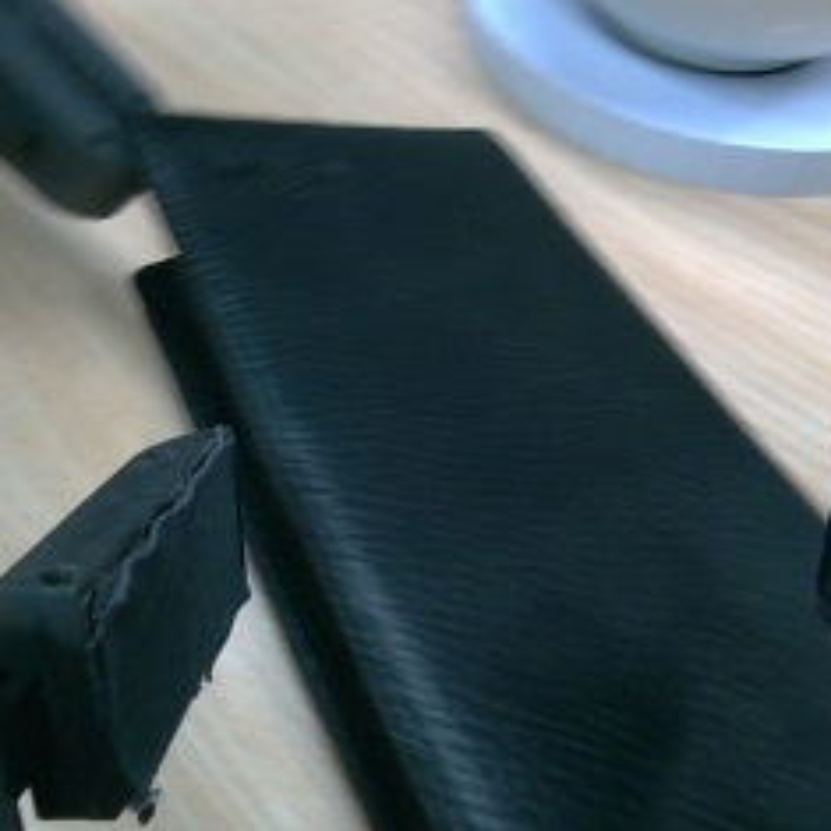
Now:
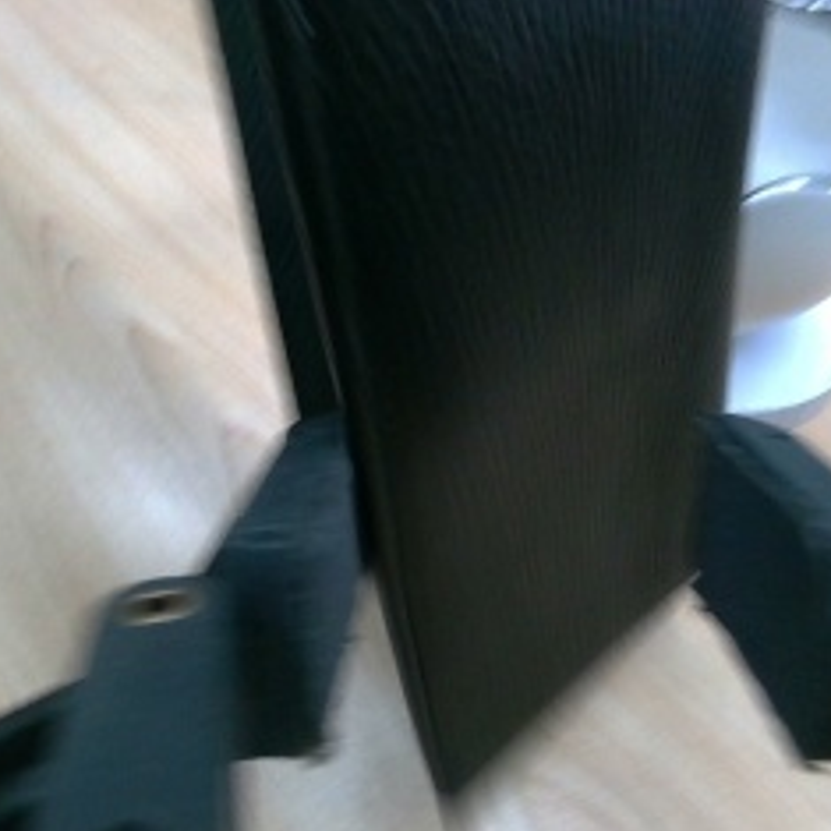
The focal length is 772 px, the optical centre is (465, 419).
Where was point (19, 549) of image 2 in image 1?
[27, 415]
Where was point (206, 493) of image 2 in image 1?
hidden
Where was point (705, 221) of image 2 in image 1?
moved
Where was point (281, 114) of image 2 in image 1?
on the gripper
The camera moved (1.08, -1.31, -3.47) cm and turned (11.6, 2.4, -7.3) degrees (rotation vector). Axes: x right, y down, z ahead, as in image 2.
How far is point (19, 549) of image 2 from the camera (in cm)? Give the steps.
Same point in image 1: (27, 415)
Lens distortion: small
Corrected for the turn = (27, 415) rotated by (-11.6, -2.4, 7.3) degrees = (-29, 514)
Shift in x = -29 − 19 = -48 px
Pixels from centre = -29 − 465 = -494 px
Depth = (focal length × move right − pixels from centre × move ahead) / shift = (772 × 1.08 − (-494) × (-3.47)) / (-48) = (833.76 − 1714.18) / (-48) = -880.42 / (-48) = 18.3 cm
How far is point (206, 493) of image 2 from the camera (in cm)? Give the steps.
Same point in image 1: hidden, so can't triangulate
Depth ≈ 20.8 cm
